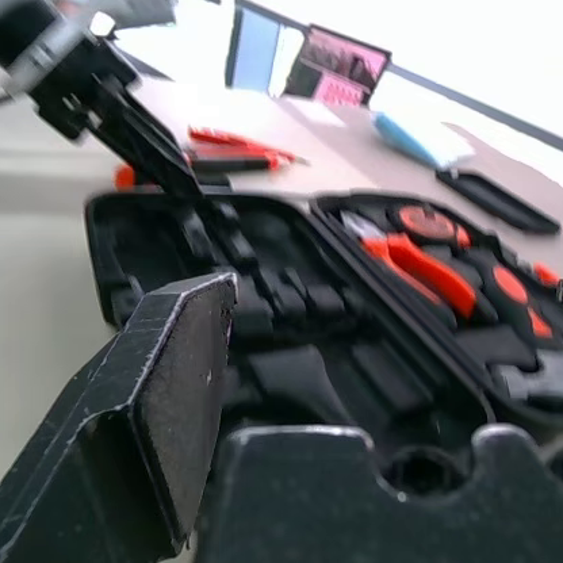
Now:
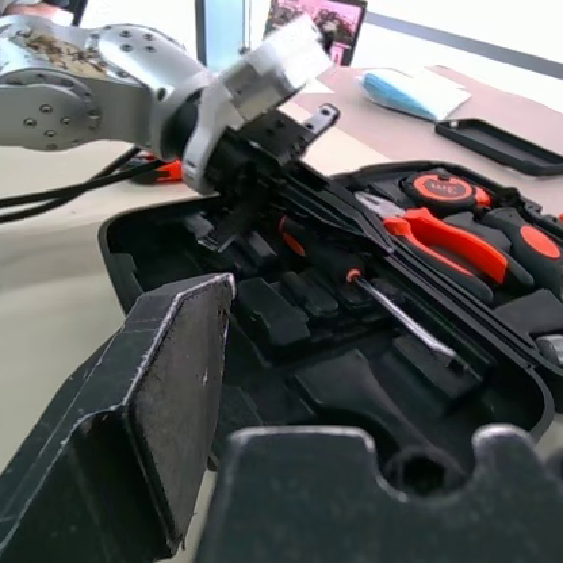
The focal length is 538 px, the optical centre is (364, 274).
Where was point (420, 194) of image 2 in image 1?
[404, 224]
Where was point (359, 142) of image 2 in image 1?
[357, 171]
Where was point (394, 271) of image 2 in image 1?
[366, 287]
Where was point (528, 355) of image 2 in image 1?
[480, 380]
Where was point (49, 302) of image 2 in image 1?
[27, 260]
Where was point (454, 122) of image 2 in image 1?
[454, 172]
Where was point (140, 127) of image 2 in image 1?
moved
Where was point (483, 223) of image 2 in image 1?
[460, 259]
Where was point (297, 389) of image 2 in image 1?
[249, 375]
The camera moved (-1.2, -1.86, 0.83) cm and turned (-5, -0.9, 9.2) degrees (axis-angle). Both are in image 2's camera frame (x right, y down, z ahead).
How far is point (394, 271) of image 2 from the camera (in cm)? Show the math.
Same point in image 1: (366, 287)
Lens distortion: small
Corrected for the turn = (366, 287) rotated by (5, 0.9, -9.2) degrees = (373, 239)
Parallax in y = 239 - 271 = -32 px
Pixels from centre = 239 - 274 = -35 px
Depth = (focal length * move down - pixels from centre * move ahead) / parallax = (538 * (-1.86) - (-35) * 0.83) / (-32) = (-1000.68 - (-29.05)) / (-32) = -971.63 / (-32) = 30.4 cm
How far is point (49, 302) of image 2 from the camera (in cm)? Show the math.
Same point in image 1: (27, 260)
Lens distortion: small
Corrected for the turn = (27, 260) rotated by (5, 0.9, -9.2) degrees = (36, 267)
Parallax in y = 267 - 302 = -35 px
Pixels from centre = 267 - 274 = -7 px
Depth = (focal length * move down - pixels from centre * move ahead) / parallax = (538 * (-1.86) - (-7) * 0.83) / (-35) = (-1000.68 - (-5.81)) / (-35) = -994.87 / (-35) = 28.4 cm
